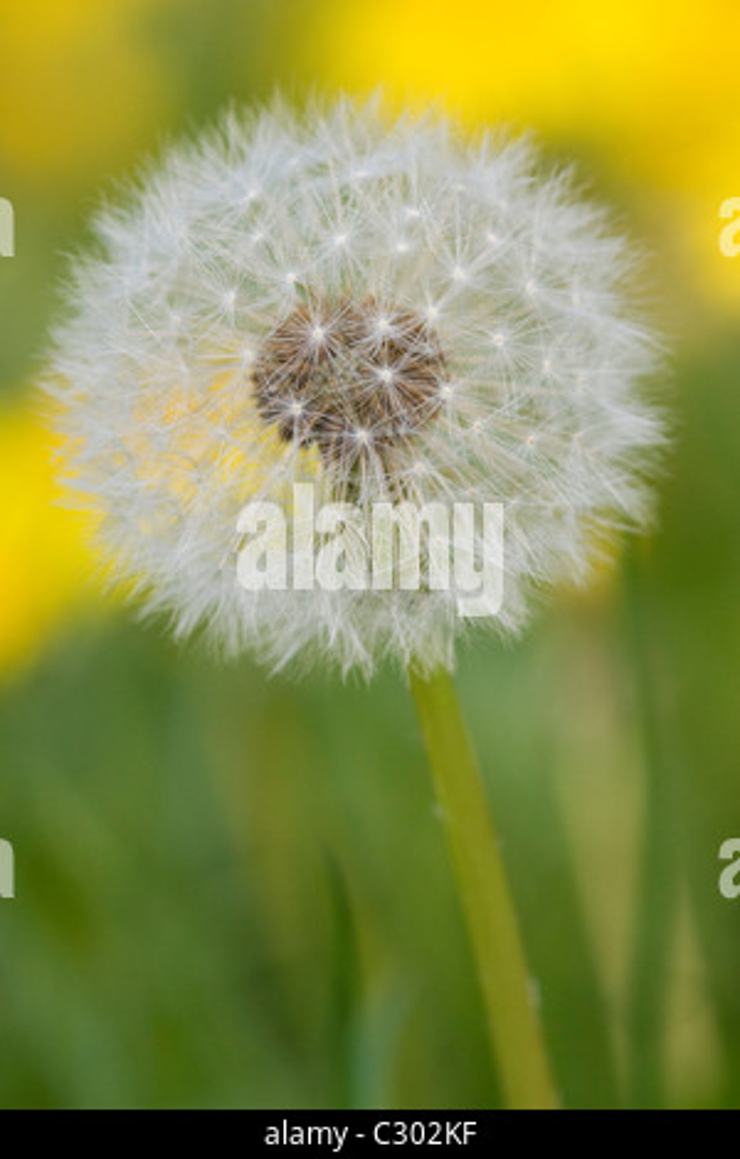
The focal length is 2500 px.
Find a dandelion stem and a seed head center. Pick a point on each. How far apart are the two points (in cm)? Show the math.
Dandelion stem: at (484, 898), depth ≈ 18.1 cm
Seed head center: at (349, 378), depth ≈ 18.3 cm
Gap across the image ≈ 3.9 cm
Depth gap = 18.3 − 18.1 = 0.2 cm
Total distance = √(gap across the image² + depth gap²) = √(3.9² + 0.2²) = 3.9 cm
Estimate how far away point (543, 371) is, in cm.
19.5
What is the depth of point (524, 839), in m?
0.245
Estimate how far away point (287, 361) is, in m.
0.185
